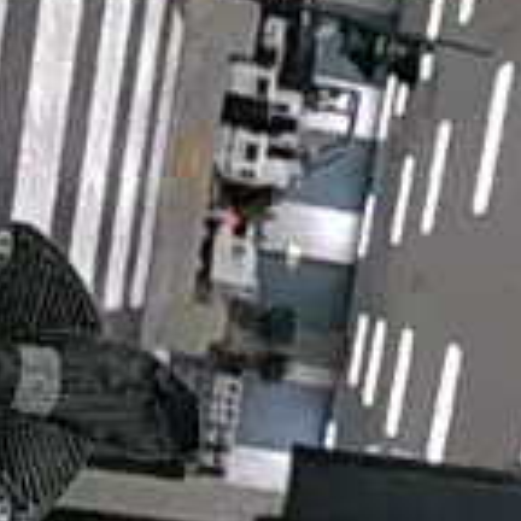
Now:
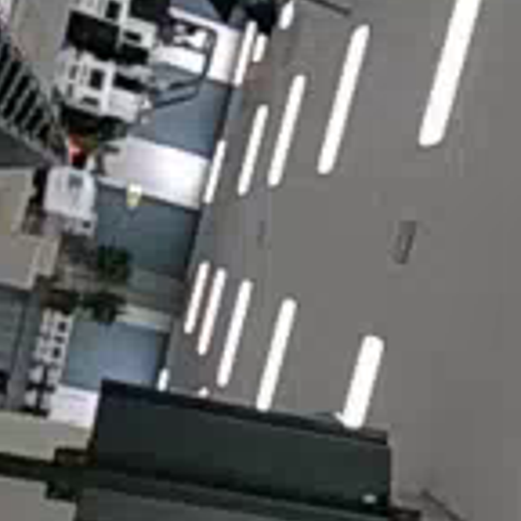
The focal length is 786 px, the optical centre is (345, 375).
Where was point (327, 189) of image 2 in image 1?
[483, 231]
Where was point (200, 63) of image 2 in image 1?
[345, 124]
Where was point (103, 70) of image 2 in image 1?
[257, 143]
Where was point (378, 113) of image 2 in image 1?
out of view
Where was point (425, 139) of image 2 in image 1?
out of view
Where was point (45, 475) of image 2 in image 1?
out of view
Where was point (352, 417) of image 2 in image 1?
out of view
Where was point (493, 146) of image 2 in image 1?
out of view
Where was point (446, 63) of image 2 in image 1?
out of view
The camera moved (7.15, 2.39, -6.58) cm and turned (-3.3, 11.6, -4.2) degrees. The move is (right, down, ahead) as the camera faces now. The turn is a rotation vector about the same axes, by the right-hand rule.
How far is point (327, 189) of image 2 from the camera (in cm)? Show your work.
Match in image 1: (483, 231)
Lens distortion: small
With the camera's turn undone = (483, 231) rotated by (3.3, -11.6, 4.2) degrees = (335, 191)
Parallax in x = 335 − 327 = 8 px, too small to triangulate
Depth ≈ 622.3 cm
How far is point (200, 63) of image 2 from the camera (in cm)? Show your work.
Match in image 1: (345, 124)
Lens distortion: small
With the camera's turn undone = (345, 124) rotated by (3.3, -11.6, 4.2) degrees = (203, 63)
Parallax in x = 203 − 200 = 3 px, too small to triangulate
Depth ≈ 1082.1 cm
